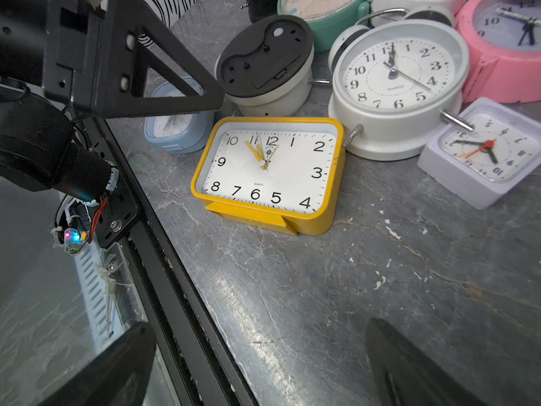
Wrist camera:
What three-part shift, in the hand's frame, reaches the blue round alarm clock @ (177,134)?

Left by 10.6 centimeters, then up by 3.1 centimeters, then forward by 22.8 centimeters.

What three-part shift, in the hand's frame, reaches the pink clock @ (529,40)?

Right by 22.2 centimeters, then up by 11.6 centimeters, then forward by 16.4 centimeters.

What three-part shift, in the hand's frame, reaches the yellow clock @ (270,170)?

Right by 0.8 centimeters, then up by 1.2 centimeters, then forward by 15.7 centimeters.

What three-part shift, in the hand's frame, reaches the small square clock @ (481,161)?

Right by 16.5 centimeters, then up by 3.8 centimeters, then forward by 10.3 centimeters.

